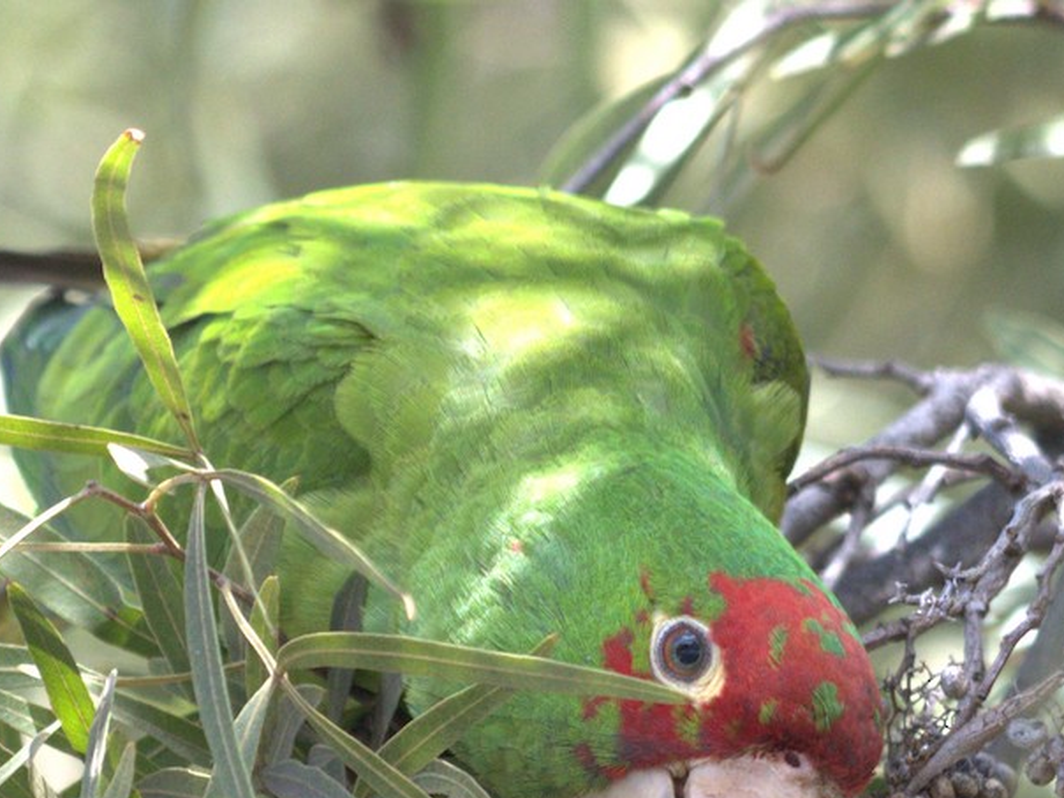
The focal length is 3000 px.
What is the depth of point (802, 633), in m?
0.421
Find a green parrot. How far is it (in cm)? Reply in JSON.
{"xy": [524, 488], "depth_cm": 45.6}
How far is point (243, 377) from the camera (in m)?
0.502
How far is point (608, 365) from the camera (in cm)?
48.1
